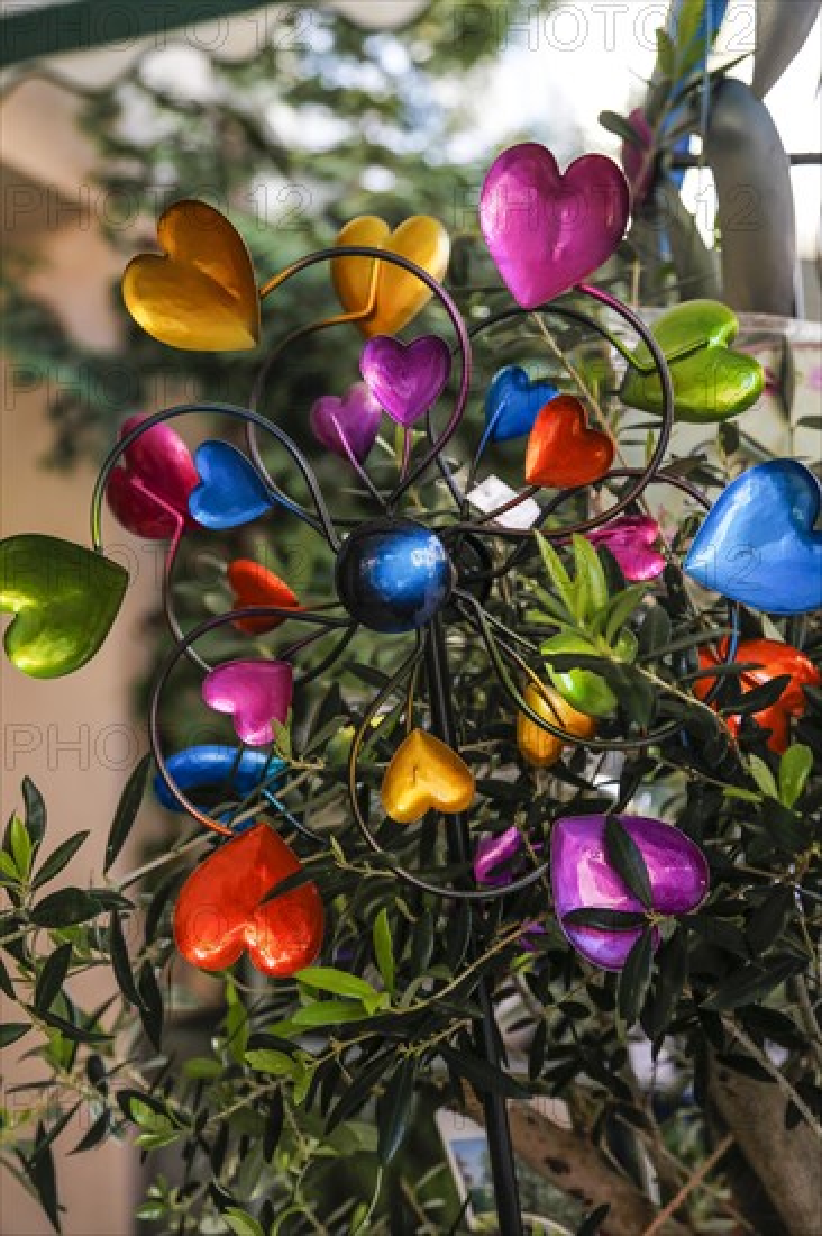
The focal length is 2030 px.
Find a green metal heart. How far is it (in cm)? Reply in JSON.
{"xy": [697, 365], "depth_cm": 102.6}
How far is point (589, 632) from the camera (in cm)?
94.4
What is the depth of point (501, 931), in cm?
112.2
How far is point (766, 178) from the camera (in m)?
1.355
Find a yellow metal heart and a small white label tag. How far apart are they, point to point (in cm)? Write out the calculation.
Yellow metal heart: at (196, 284), depth ≈ 99.7 cm
Small white label tag: at (501, 497), depth ≈ 117.0 cm
Difference across the image ≈ 18.4 cm
Depth difference = 117.0 - 99.7 = 17.3 cm
Distance = √(difference across the image² + depth difference²) = √(18.4² + 17.3²) = 25.3 cm
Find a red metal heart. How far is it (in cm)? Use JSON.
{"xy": [243, 913], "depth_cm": 100.4}
